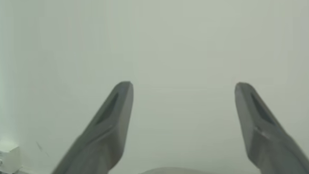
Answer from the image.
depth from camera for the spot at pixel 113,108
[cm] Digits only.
9.5

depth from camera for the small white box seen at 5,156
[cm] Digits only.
86.9

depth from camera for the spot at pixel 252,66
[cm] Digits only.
51.5

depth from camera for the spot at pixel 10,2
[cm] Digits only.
72.2

